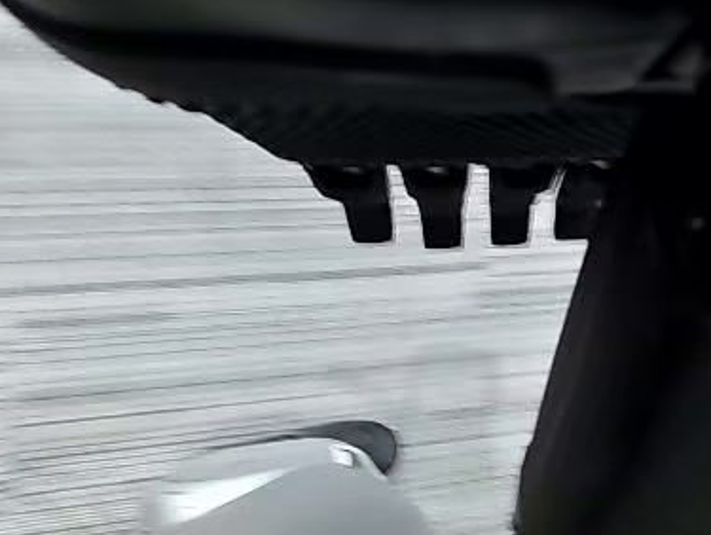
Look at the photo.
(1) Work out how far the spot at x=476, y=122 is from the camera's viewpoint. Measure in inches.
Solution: 2.7 in
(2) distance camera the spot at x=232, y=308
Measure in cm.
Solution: 64.9 cm
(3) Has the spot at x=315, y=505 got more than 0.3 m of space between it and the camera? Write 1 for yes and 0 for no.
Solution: 0
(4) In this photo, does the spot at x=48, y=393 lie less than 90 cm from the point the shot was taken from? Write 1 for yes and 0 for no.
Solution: 1
